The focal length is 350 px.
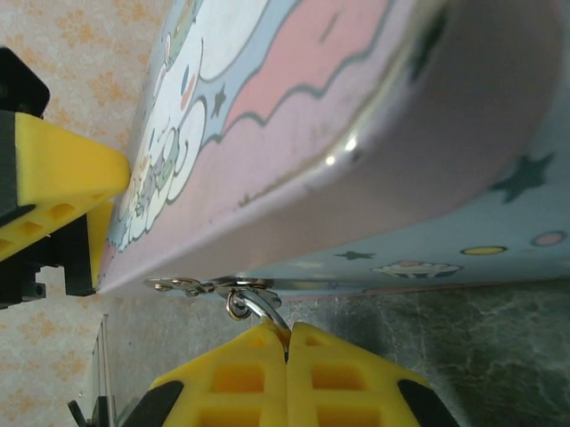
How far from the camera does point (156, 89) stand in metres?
0.123

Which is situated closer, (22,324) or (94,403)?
(94,403)

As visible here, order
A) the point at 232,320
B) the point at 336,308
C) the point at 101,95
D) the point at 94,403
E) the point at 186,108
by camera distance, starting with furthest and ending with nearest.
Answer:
1. the point at 101,95
2. the point at 94,403
3. the point at 232,320
4. the point at 336,308
5. the point at 186,108

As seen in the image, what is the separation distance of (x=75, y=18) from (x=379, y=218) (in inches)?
27.04

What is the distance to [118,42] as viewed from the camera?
0.581 m

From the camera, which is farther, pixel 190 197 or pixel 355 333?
pixel 355 333

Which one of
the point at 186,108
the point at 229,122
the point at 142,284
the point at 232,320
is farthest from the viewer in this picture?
the point at 232,320

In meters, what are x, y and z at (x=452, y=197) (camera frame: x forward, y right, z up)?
(0.034, 0.016, 0.001)

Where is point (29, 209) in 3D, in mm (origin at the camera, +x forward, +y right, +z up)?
(114, -85, 0)

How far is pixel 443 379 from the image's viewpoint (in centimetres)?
9.0

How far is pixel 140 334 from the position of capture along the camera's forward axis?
1.221 ft

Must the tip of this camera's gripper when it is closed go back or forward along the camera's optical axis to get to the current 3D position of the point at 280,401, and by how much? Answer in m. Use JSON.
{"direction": "back", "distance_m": 0.035}

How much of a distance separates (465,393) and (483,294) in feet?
0.080

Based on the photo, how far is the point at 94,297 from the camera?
0.630 meters

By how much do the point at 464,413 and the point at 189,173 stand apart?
0.280ft

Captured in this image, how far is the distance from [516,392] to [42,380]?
0.768 meters

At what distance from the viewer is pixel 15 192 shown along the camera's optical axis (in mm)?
111

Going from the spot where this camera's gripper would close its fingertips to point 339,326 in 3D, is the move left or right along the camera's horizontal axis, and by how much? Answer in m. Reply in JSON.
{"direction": "right", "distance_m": 0.018}

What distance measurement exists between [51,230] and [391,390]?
13.2 cm

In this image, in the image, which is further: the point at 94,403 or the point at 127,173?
the point at 94,403

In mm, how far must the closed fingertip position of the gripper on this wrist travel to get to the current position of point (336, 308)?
41

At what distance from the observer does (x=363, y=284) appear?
0.095 m

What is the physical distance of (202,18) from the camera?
84mm

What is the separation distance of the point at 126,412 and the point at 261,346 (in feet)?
1.175

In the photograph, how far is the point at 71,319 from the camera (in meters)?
0.617

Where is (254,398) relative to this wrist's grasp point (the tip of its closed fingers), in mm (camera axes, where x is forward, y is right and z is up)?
(-34, -6, 3)

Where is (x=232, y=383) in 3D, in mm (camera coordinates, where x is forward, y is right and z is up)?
(73, -12, -36)
